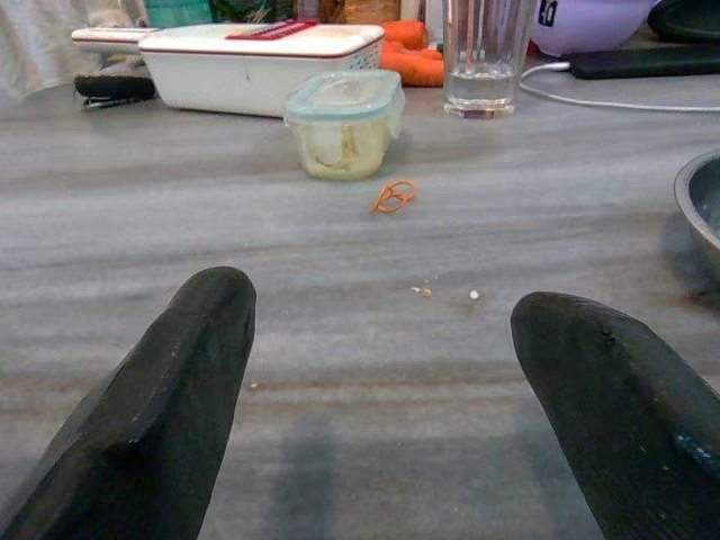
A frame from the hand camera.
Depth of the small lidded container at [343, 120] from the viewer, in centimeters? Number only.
24.8

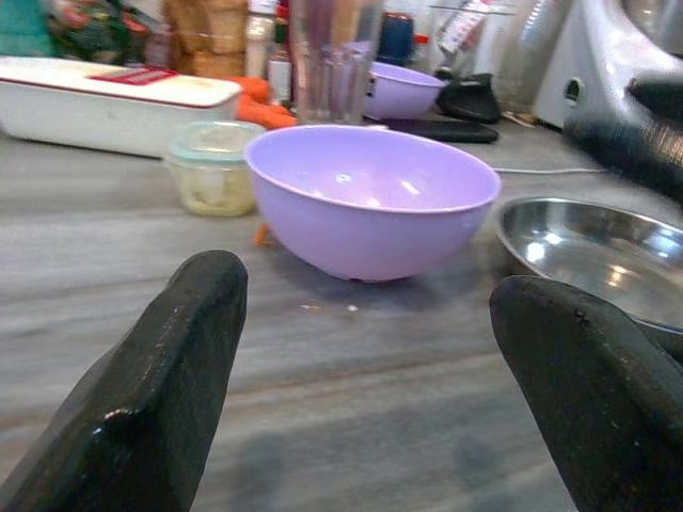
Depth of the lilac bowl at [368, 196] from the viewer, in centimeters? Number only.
29.5

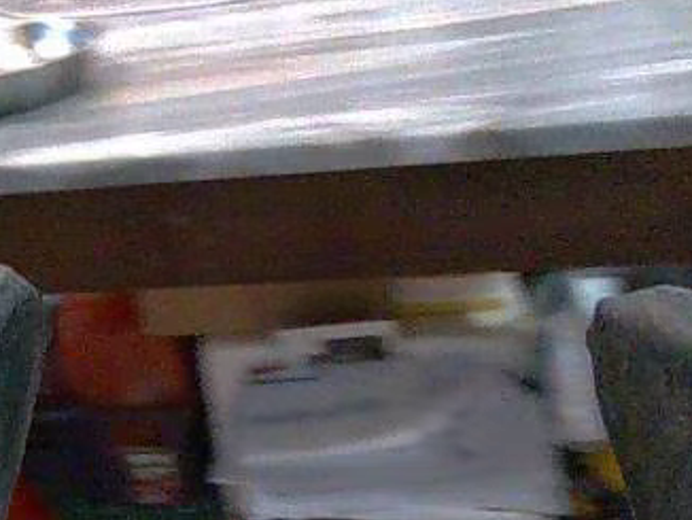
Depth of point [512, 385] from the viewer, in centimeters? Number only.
96.0

